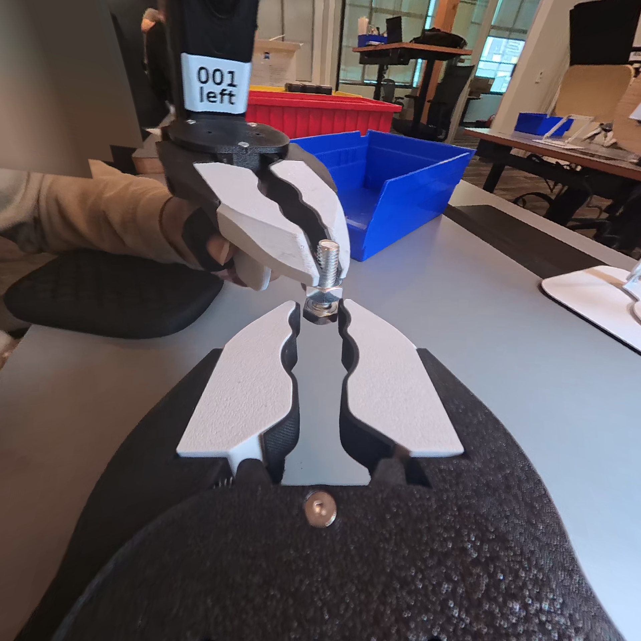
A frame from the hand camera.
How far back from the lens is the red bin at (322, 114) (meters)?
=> The depth is 0.669 m.
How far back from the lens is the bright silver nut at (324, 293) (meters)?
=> The depth is 0.123 m.
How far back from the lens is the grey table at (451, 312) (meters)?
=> The depth is 0.288 m.
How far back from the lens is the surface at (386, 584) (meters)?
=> The depth is 0.041 m.
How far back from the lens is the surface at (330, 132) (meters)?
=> The depth is 0.697 m.
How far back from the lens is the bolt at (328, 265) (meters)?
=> The depth is 0.116 m.
